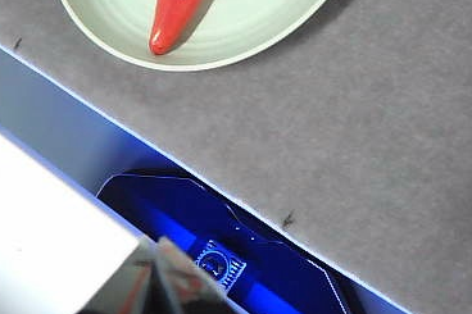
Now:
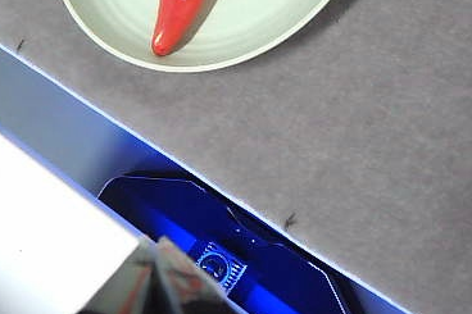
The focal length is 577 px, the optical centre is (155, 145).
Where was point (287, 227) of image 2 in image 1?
[286, 226]
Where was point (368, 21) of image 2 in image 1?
[367, 19]
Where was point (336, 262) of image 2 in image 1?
[336, 261]
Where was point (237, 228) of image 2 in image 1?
[237, 226]
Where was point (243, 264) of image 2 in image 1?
[242, 262]
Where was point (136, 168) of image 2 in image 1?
[135, 166]
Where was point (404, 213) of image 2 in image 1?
[403, 212]
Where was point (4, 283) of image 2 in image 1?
[2, 283]
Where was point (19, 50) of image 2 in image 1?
[17, 49]
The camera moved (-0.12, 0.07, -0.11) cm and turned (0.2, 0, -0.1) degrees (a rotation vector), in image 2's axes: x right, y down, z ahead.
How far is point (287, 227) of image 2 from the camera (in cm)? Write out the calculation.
Match in image 1: (286, 226)
Lens distortion: small
Corrected for the turn = (286, 226) rotated by (-0.2, 0, 0.1) degrees = (286, 228)
Parallax in x = 286 - 287 = -1 px, too small to triangulate
Estimated depth ≈ 32.5 cm
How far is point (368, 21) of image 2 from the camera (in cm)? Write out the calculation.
Match in image 1: (367, 19)
Lens distortion: small
Corrected for the turn = (367, 19) rotated by (-0.2, 0, 0.1) degrees = (367, 21)
Parallax in x = 367 - 368 = -1 px, too small to triangulate
Estimated depth ≈ 32.6 cm
